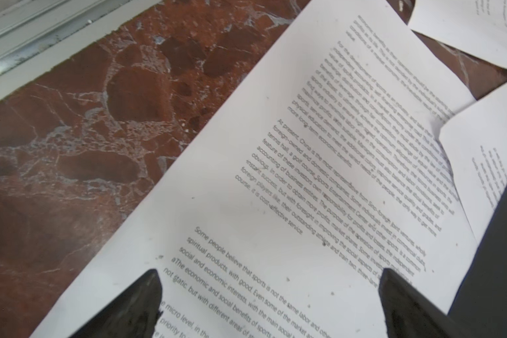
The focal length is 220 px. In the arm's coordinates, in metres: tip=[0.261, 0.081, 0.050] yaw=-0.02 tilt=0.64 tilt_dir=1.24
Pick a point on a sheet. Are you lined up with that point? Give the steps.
Sheet: pixel (307, 194)
Going straight down, the gripper lands at: (252, 255)
Error right in the image ≈ 0.035 m
Error up in the image ≈ 0.034 m
Image right, in the arm's axes = (cos(yaw), sin(yaw)) = (cos(-0.02), sin(-0.02)) = (1.000, -0.020)
Image up, in the arm's axes = (-sin(yaw), cos(yaw)) = (0.020, 1.000)
Move = error right × image right + error up × image up = 0.035 × (1.000, -0.020) + 0.034 × (0.020, 1.000) = (0.036, 0.033) m
Goal = tip + move = (0.261, 0.081) + (0.036, 0.033) = (0.297, 0.114) m
Distance to move = √(0.036² + 0.033²) = 0.049 m
Lined up (within 0.02 m)? 0.049 ≥ 0.02, so no
